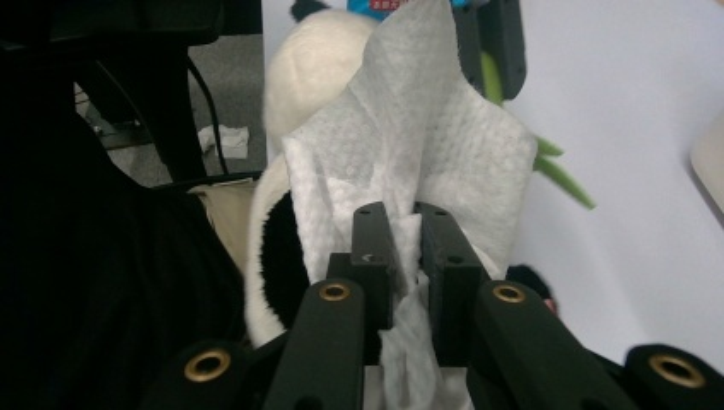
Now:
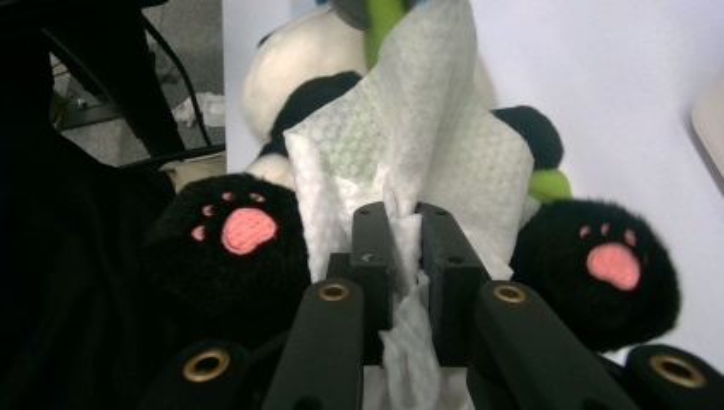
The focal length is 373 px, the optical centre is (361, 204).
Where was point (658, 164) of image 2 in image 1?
[663, 200]
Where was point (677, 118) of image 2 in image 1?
[677, 160]
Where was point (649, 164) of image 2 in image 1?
[655, 200]
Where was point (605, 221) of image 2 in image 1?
moved
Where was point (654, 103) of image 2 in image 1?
[656, 146]
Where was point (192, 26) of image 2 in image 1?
[209, 63]
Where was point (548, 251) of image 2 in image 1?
moved
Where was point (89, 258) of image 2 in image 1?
[127, 270]
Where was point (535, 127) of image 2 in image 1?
moved
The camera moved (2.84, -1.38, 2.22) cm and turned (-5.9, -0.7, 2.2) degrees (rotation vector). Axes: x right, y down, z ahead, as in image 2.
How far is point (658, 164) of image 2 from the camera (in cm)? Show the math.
Same point in image 1: (663, 200)
Lens distortion: small
With the camera's turn undone = (663, 200) rotated by (5.9, 0.7, -2.2) degrees = (672, 149)
Parallax in y = 149 − 164 = -15 px
Pixels from centre = 149 − 204 = -55 px
Depth = (focal length × move down − pixels from centre × move ahead) / parallax = (373 × (-1.38) − (-55) × 2.22) / (-15) = (-514.74 − (-122.1)) / (-15) = -392.64 / (-15) = 26.2 cm
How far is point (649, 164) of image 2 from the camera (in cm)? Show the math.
Same point in image 1: (655, 200)
Lens distortion: small
With the camera's turn undone = (655, 200) rotated by (5.9, 0.7, -2.2) degrees = (664, 150)
Parallax in x = 664 − 649 = 15 px
Pixels from centre = 664 − 361 = 303 px
Depth = (focal length × move right − pixels from centre × move ahead) / parallax = (373 × 2.84 − 303 × 2.22) / 15 = (1059.32 − 672.66) / 15 = 386.66 / 15 = 25.8 cm
